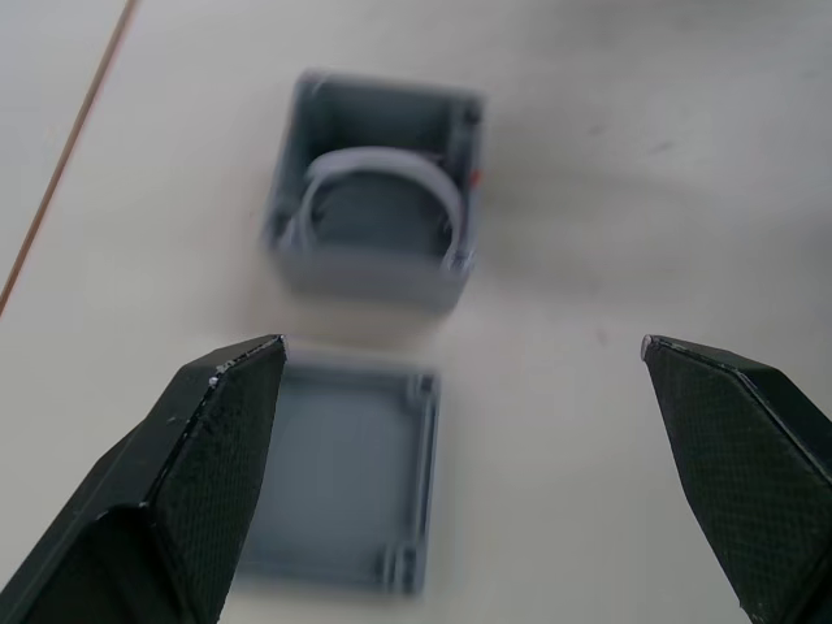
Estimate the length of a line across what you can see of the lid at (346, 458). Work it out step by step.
Physical span: about 7.5 cm
Opposite edges: (329, 585), (359, 363)
Span in pixels = sqrt((359 - 329)^2 + (585 - 363)^2) = 224 px
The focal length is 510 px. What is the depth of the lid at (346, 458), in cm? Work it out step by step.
Distance from the camera = focal length * physical span / span in pixels = 510 * 7.5 / 224 = 17.1 cm
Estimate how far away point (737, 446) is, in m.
0.072
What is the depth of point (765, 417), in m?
0.067
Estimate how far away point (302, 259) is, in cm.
17.8
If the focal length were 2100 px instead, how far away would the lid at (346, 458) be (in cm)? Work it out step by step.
Distance from the camera = focal length * physical span / span in pixels = 2100 * 7.5 / 224 = 70.3 cm
